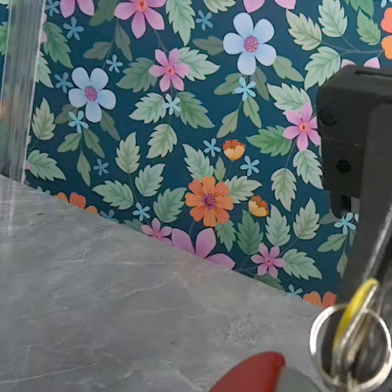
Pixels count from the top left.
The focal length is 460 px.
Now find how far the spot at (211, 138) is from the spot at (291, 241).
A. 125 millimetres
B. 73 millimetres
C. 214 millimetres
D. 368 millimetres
C

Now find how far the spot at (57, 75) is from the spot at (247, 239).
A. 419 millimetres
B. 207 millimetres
A

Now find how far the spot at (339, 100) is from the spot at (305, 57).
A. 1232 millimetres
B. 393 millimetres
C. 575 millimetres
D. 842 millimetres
C

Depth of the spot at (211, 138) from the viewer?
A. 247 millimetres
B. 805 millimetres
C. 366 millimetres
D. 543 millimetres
B

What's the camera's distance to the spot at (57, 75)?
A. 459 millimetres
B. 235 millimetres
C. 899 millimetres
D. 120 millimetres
C

